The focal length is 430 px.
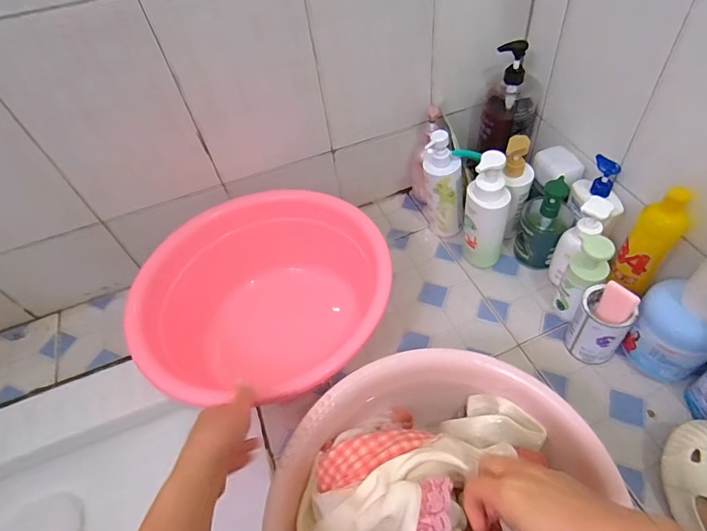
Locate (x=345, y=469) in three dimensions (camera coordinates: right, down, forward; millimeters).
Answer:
(-6, 205, 435)

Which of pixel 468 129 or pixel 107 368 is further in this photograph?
pixel 468 129

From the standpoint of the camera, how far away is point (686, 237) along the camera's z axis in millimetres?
568

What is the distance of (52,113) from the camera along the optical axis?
600 millimetres

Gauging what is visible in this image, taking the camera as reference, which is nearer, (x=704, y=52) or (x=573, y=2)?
(x=704, y=52)

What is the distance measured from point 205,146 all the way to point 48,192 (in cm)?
22.7

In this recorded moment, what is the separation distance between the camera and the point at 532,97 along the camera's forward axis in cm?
76.4

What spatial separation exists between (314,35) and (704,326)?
649 mm

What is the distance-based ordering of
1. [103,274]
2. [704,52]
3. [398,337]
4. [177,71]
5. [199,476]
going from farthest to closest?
[103,274] → [398,337] → [177,71] → [704,52] → [199,476]

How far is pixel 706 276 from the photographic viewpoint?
0.476 meters

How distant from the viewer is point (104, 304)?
823mm

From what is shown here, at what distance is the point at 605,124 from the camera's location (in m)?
0.643

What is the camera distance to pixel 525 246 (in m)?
0.726

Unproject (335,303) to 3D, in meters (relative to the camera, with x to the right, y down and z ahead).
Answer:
(-0.028, 0.065, 0.735)

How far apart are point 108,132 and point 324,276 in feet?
1.231

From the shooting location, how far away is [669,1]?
0.488m

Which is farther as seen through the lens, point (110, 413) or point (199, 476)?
point (110, 413)

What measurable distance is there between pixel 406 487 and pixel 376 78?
58.6 cm

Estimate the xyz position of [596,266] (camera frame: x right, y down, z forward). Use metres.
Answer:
(0.351, 0.002, 0.596)

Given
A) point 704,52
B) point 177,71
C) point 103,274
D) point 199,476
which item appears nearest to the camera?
point 199,476

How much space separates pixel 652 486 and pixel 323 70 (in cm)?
73.0

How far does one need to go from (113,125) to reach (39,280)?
31.7 centimetres

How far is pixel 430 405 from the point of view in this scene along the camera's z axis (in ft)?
1.883
